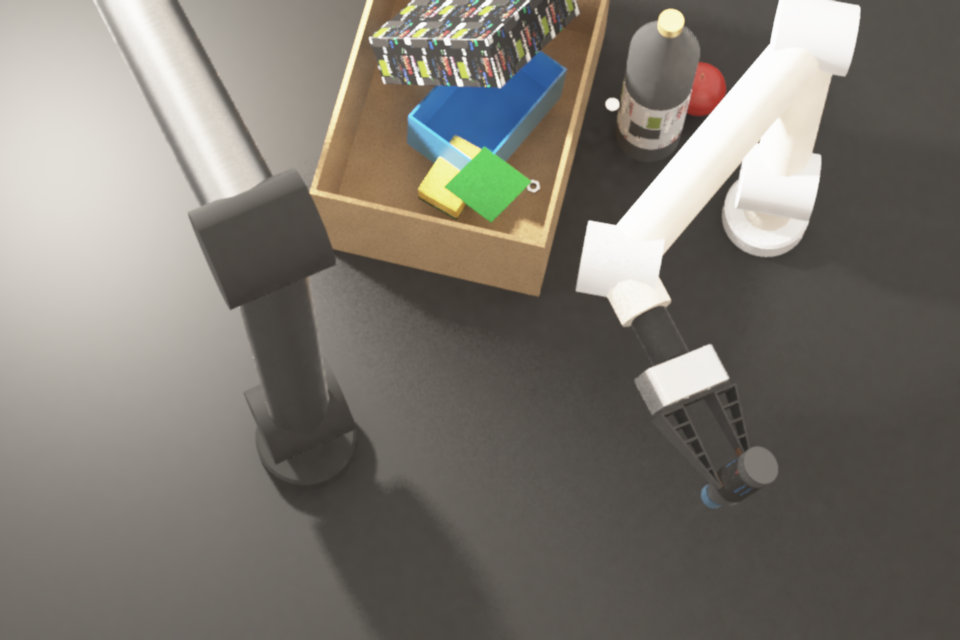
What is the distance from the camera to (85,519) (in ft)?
8.035

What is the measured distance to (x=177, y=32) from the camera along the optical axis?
6.144ft

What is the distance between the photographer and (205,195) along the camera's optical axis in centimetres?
179.0

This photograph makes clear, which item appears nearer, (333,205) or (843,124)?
(333,205)

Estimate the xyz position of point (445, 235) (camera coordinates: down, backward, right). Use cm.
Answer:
(-10.6, -244.1, -4.3)

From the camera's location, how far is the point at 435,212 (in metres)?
2.596

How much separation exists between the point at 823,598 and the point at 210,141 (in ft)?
3.456

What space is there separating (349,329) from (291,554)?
0.307 metres

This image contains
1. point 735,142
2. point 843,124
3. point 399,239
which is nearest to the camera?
point 735,142

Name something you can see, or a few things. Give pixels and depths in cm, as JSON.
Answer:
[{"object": "tile", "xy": [487, 184], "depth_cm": 249.0}, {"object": "box", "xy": [467, 40], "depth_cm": 237.5}]

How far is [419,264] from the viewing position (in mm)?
2556

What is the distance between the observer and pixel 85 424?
249.2 cm

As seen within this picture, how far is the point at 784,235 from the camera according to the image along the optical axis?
255.6 centimetres

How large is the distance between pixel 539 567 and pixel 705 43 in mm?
775

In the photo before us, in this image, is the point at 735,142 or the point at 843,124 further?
the point at 843,124

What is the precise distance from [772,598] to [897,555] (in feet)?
0.555

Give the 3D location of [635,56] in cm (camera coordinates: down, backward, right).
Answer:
(-32.6, -241.3, 19.3)

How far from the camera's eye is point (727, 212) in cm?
256.8
